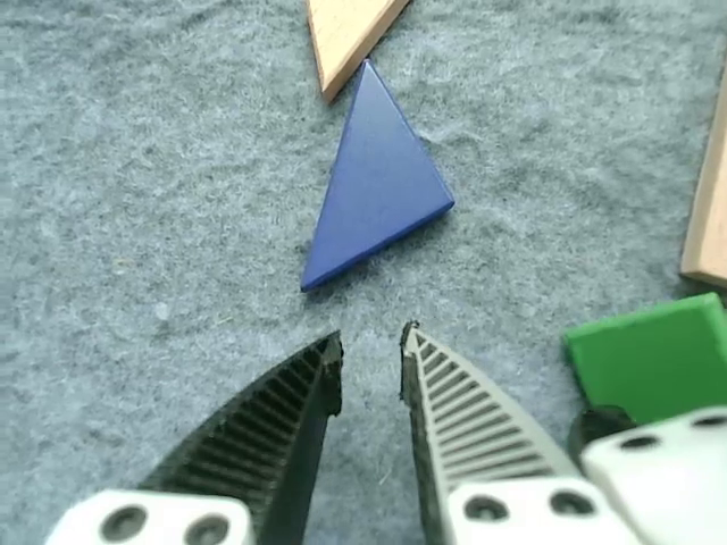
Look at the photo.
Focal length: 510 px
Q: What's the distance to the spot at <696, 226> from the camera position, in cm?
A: 13.4 cm
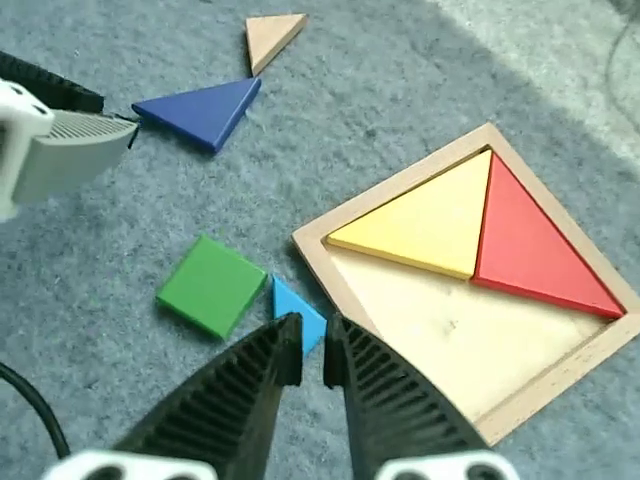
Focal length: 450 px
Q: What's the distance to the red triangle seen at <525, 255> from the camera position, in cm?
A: 21.3 cm
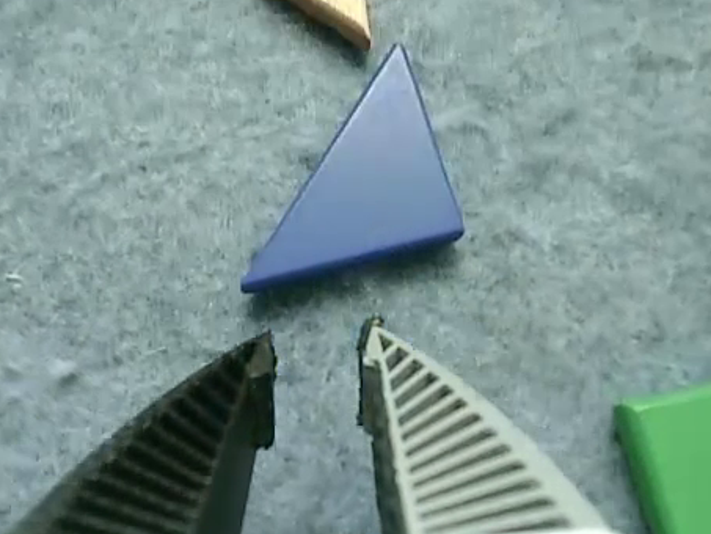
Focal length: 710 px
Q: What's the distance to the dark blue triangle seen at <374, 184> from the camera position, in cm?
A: 14.7 cm
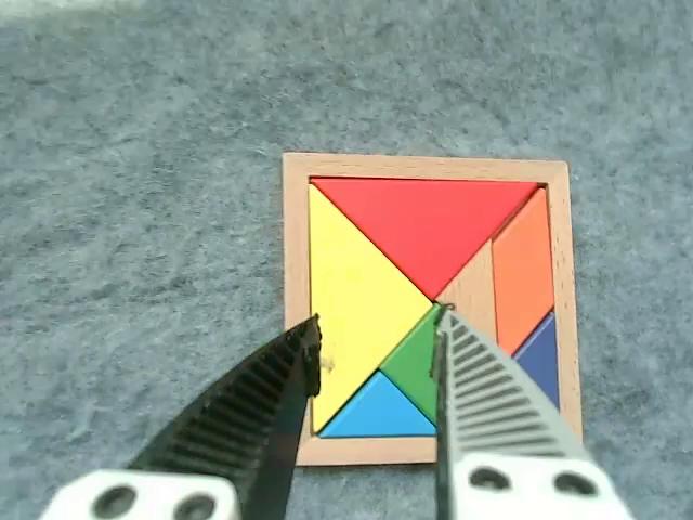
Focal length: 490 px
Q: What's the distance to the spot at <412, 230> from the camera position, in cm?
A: 19.7 cm
